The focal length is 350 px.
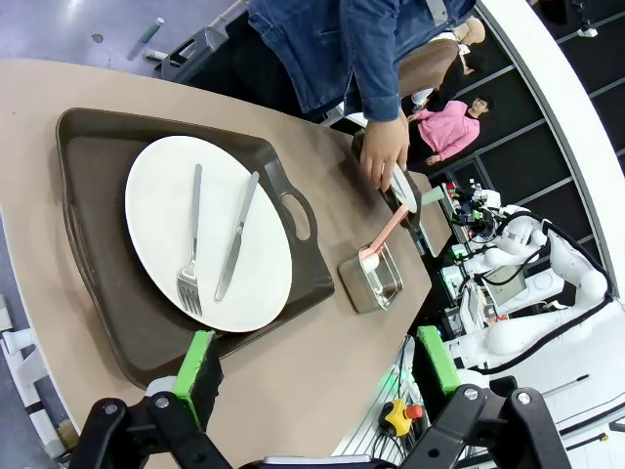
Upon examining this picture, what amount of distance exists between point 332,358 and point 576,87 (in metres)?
4.525

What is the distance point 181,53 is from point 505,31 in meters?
3.851

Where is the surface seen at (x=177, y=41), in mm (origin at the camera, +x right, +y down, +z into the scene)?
(-883, -1310, 1977)

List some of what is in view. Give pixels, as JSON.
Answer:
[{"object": "pan", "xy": [376, 283]}]

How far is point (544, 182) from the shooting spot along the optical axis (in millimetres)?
3798

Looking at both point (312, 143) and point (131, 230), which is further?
point (312, 143)

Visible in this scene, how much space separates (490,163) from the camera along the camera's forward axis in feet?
13.608

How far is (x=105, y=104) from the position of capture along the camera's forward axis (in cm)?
35.9

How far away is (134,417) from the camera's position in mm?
88

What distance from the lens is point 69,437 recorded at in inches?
29.84

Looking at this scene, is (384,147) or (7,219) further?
(384,147)

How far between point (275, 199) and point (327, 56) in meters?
0.401

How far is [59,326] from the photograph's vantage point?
0.773ft

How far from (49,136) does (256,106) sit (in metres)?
0.454

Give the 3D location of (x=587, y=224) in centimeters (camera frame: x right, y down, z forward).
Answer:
(352.7, -20.1, 355.9)

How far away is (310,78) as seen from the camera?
780mm

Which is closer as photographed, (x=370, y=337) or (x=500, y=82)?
(x=370, y=337)

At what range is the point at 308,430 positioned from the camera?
1.381ft
